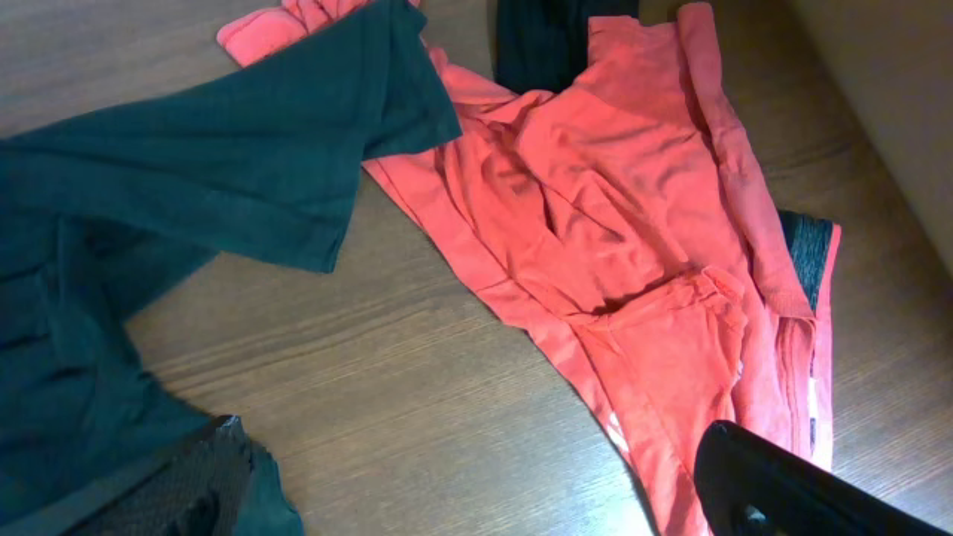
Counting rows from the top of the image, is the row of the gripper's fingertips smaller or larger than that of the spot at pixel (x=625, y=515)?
smaller
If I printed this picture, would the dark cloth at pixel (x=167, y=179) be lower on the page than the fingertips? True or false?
false
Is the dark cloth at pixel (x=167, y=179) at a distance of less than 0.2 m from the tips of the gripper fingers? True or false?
false
